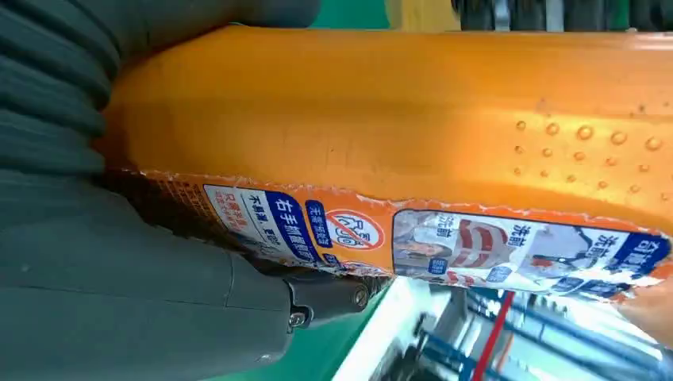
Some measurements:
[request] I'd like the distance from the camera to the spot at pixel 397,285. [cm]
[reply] Somewhere near 79.6 cm.
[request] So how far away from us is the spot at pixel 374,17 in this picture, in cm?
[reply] 44.1 cm, roughly.
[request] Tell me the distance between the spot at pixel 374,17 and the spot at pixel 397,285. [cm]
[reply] Around 57.3 cm, point to point.
